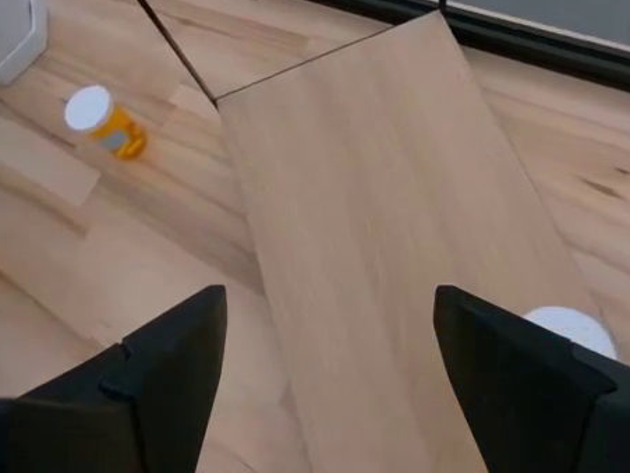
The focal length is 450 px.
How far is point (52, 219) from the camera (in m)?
0.452
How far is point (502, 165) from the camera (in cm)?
30.8
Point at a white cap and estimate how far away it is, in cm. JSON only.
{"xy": [91, 105], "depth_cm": 39.5}
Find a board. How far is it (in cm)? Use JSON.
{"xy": [397, 209], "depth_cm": 31.7}
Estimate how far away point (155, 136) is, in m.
0.452
